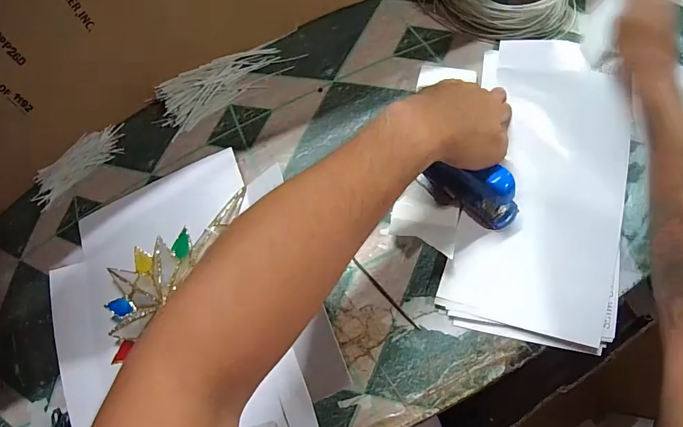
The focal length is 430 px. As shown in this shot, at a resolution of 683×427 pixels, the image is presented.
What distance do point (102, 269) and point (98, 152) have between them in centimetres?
18.0

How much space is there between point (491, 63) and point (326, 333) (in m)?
0.366

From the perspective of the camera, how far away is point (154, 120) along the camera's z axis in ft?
1.751

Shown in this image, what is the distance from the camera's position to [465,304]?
379 mm

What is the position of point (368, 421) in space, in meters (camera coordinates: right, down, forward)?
(0.021, 0.186, 0.355)

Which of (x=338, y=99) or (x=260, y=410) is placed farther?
(x=338, y=99)

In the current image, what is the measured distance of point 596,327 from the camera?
342mm

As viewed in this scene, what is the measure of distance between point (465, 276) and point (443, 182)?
0.329ft

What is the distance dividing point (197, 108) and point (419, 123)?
32.9cm

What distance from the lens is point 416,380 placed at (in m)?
0.365

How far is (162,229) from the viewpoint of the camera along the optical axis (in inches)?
18.10

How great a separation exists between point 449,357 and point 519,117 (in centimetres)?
27.1

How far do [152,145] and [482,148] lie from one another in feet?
1.345

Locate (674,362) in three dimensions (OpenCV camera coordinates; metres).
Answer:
(0.265, 0.119, 0.254)

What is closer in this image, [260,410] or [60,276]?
[260,410]

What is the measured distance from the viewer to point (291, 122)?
0.502 m

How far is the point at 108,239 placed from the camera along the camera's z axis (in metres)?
0.473

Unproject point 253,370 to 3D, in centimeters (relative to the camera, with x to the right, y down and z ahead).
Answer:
(-5.2, 9.0, 23.5)

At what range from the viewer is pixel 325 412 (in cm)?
36.4

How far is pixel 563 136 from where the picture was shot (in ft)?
1.382
